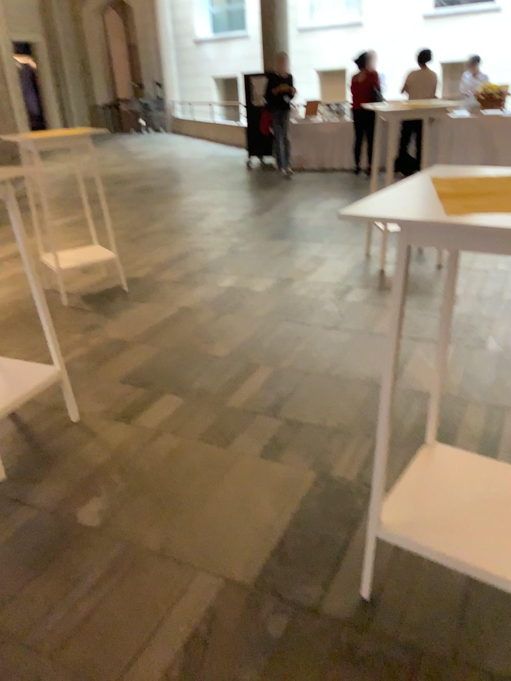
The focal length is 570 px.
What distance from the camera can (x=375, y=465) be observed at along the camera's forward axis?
2.24 m

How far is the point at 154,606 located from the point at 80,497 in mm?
646

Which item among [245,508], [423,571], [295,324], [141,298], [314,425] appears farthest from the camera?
[141,298]

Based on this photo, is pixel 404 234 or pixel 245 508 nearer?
pixel 404 234

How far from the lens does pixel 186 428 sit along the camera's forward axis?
104 inches

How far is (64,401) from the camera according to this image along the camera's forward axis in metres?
2.85

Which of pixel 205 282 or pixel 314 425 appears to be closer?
pixel 314 425

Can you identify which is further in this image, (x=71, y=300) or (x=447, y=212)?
(x=71, y=300)

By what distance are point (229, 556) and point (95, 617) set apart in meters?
0.45

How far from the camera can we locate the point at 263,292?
4207mm

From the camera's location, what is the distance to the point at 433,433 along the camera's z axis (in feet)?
6.98

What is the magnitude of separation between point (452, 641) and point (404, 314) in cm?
229

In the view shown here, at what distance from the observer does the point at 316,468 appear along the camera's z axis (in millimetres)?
2307

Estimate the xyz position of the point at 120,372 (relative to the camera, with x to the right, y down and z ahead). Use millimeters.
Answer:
(-769, 191, 3186)

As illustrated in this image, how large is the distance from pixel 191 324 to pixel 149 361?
1.80 ft

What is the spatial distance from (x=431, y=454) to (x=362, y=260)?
121 inches

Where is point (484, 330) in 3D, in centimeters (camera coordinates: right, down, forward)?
(137, -5, 341)

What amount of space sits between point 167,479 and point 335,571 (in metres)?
0.80

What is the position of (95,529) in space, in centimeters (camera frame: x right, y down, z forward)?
(-59, 70, 207)

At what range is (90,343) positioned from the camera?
3578 mm

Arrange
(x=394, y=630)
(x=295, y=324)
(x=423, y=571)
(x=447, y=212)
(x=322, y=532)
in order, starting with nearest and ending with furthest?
(x=447, y=212) < (x=394, y=630) < (x=423, y=571) < (x=322, y=532) < (x=295, y=324)

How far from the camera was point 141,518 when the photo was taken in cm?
211

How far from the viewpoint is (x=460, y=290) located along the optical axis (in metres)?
3.96
